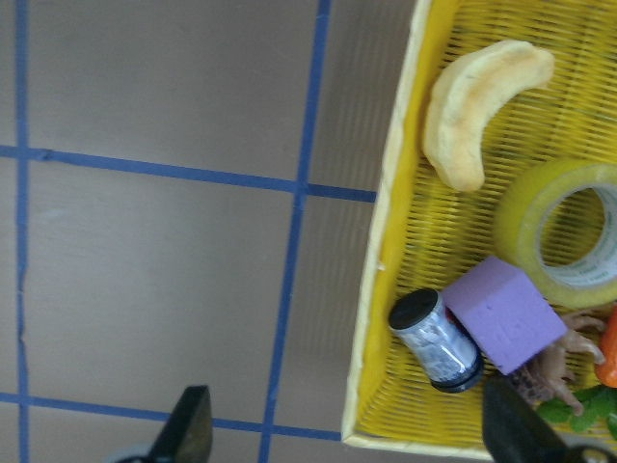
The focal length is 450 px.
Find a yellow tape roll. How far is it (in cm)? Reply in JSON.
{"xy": [581, 284], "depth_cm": 34.1}
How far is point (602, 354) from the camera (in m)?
0.369
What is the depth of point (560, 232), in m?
0.384
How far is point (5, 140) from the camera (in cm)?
37.6
